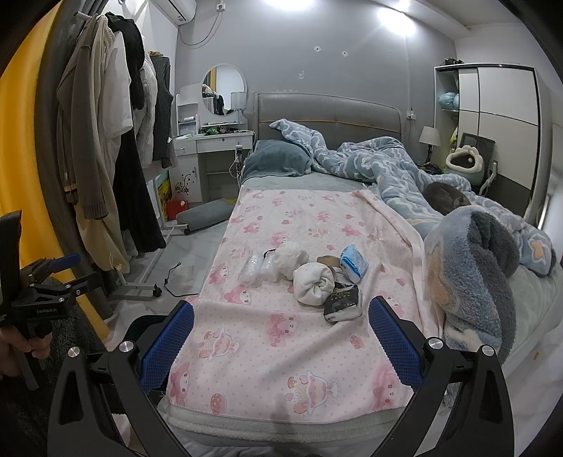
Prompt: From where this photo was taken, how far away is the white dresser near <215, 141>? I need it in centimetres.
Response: Approximately 161.3 cm.

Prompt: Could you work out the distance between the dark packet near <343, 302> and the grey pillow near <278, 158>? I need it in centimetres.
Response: Approximately 107.9 cm.

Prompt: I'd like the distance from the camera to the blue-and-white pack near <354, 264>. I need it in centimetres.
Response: Approximately 38.3 cm.

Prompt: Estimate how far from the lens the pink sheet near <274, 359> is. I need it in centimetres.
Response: Approximately 23.8 cm.

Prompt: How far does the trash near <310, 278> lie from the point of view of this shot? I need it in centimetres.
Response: Approximately 32.6 cm.

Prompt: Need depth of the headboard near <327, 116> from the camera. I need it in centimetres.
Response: Approximately 172.1 cm.

